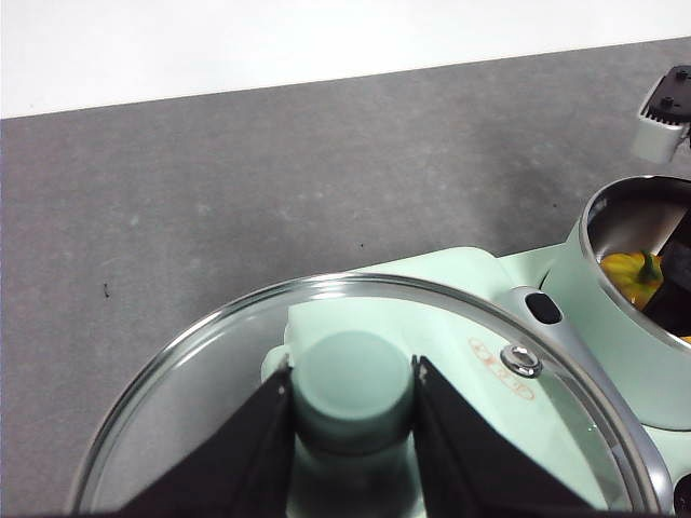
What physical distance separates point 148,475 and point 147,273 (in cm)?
31.8

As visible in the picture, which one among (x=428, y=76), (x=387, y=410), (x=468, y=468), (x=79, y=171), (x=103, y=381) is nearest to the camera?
(x=468, y=468)

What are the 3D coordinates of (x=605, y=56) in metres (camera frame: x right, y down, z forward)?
(0.386, -0.312, 0.756)

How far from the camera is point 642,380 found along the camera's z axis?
0.299 m

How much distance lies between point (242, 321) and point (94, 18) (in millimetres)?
490

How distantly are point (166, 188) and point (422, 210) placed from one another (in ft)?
0.875

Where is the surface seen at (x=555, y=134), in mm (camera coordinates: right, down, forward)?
(255, -158, 622)

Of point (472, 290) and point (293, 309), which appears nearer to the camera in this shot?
point (293, 309)

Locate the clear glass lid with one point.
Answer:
[195, 400]

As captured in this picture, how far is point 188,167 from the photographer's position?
529 mm

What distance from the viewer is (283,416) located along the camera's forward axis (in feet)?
0.311

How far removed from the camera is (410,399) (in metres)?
0.102

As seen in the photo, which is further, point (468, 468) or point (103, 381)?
point (103, 381)

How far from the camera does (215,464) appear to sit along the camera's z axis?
7.7 centimetres

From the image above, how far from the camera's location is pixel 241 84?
0.627 meters

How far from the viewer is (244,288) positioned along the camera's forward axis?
0.437 metres

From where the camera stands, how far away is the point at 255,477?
7.8 centimetres

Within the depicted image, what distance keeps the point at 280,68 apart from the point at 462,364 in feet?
1.815
